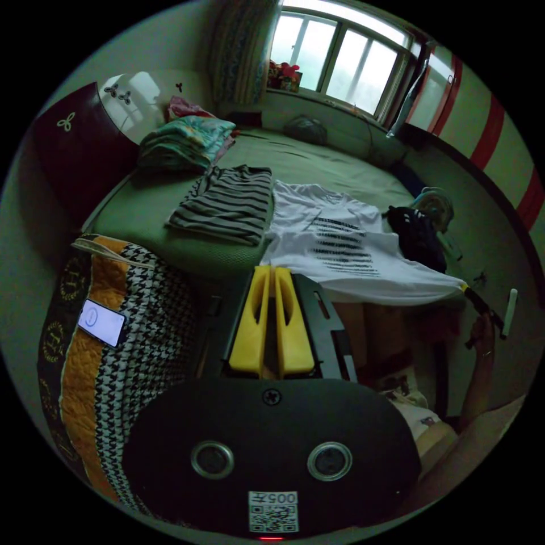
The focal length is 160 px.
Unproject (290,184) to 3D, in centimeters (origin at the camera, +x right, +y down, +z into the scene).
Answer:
(7.2, -41.2, 64.0)

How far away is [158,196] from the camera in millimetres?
515

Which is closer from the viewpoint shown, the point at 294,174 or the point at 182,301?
the point at 182,301

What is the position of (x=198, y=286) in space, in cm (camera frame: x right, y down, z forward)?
(-31.0, 3.6, 60.5)

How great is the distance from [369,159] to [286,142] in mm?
1124

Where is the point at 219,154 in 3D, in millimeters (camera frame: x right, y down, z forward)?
(-327, -731, 753)

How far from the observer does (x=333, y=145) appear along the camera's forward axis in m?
1.37

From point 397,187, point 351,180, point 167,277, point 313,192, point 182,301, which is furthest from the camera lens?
point 397,187

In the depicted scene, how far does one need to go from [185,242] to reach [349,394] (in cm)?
52.6

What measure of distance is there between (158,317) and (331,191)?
3.012 feet

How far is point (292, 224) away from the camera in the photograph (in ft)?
1.82

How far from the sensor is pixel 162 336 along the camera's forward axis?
17.22 inches

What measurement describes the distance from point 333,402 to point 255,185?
0.67 m

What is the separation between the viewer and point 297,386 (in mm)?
50

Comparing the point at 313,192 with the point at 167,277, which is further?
the point at 313,192

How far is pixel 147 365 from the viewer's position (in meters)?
0.34

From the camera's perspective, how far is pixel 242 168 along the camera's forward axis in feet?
2.01

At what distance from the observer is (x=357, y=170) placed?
3.592ft

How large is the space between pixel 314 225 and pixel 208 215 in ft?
1.27

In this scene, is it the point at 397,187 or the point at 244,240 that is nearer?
the point at 244,240

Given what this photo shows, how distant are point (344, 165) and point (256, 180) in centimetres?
100.8

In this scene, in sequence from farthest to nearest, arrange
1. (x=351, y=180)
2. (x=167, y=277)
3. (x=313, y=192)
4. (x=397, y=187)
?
(x=397, y=187)
(x=351, y=180)
(x=313, y=192)
(x=167, y=277)

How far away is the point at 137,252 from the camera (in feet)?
1.27
